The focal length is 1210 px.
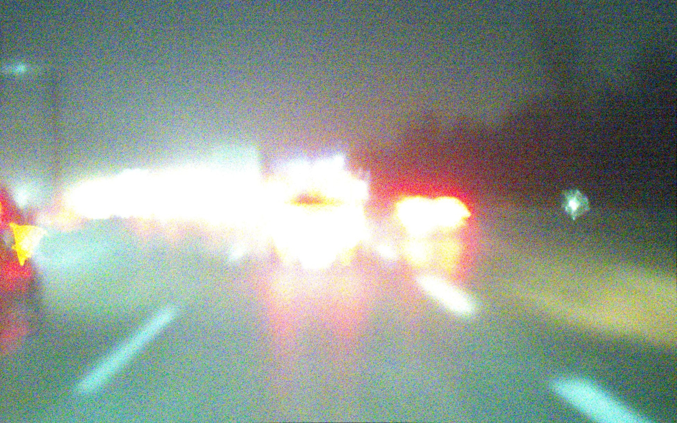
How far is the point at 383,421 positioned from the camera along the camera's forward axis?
817 centimetres

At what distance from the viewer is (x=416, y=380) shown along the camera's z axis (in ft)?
32.2

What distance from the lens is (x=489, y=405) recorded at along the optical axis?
29.2 feet

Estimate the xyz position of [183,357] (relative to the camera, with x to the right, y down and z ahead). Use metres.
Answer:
(-1.42, 1.39, 11.22)

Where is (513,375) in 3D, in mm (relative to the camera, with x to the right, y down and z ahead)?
(1521, 1432, 10349)

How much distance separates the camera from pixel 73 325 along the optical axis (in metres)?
14.0

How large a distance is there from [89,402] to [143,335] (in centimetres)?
426

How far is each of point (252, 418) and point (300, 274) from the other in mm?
13286

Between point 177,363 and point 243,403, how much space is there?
1982 mm

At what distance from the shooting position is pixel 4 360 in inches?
422

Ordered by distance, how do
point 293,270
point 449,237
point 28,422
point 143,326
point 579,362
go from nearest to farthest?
1. point 28,422
2. point 579,362
3. point 143,326
4. point 293,270
5. point 449,237

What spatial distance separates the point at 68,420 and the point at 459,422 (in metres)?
2.65

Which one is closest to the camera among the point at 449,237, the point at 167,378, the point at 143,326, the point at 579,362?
the point at 167,378

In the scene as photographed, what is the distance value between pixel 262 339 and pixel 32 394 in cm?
376

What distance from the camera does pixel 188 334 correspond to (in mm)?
13002

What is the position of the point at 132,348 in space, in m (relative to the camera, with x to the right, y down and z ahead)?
(-2.00, 1.38, 11.84)

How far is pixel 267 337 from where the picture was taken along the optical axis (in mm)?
12684

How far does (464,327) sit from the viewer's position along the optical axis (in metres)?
14.0

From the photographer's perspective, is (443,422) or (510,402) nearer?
(443,422)

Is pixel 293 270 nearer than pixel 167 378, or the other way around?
pixel 167 378

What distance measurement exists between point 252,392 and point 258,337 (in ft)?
10.7

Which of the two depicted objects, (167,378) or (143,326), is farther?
(143,326)

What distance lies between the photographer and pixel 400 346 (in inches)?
484
